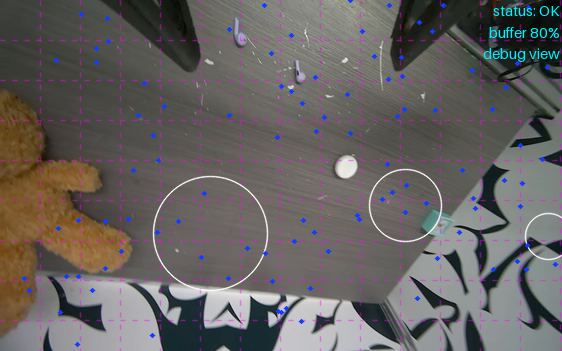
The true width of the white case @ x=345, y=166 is 53 millimetres.
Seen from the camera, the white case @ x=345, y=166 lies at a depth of 423 millimetres.
